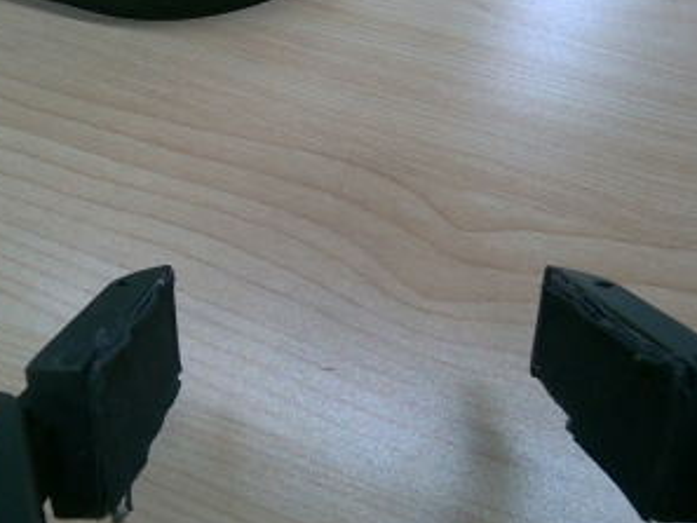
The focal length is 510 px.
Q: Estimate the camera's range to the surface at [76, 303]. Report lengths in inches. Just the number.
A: 5.4
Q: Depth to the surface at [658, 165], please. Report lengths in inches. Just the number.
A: 6.6
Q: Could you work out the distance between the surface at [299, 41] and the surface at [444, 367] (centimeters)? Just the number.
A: 13.7
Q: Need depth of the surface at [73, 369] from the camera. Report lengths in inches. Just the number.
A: 2.4
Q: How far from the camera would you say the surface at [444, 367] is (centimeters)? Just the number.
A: 13.0
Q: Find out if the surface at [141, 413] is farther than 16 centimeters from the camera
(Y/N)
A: N
